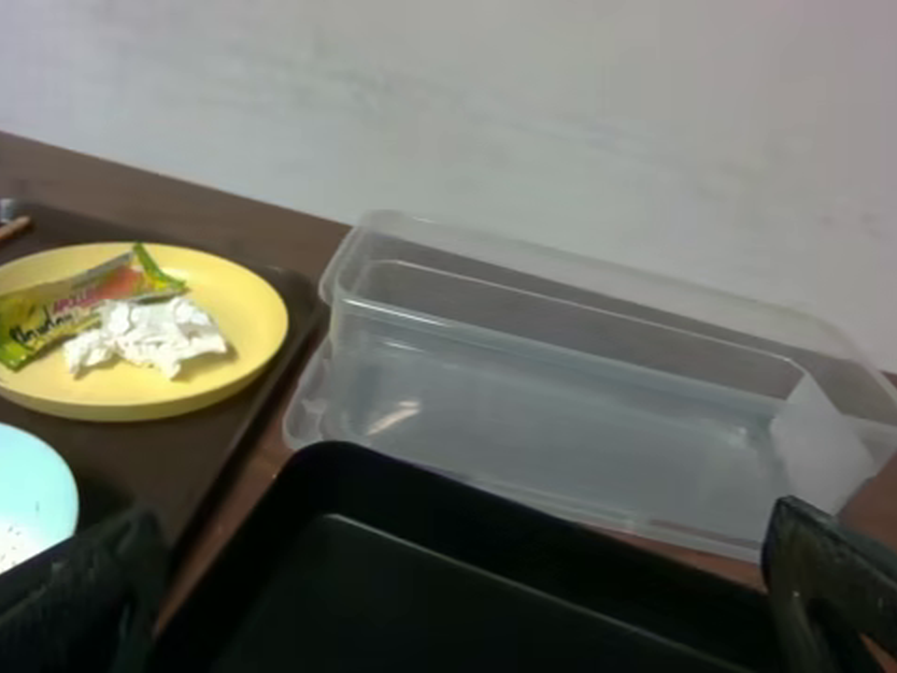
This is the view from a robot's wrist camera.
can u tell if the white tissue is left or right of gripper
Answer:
left
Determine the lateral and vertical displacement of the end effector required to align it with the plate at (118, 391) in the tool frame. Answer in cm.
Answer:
left by 18.7, down by 9.7
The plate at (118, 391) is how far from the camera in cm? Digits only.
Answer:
33.5
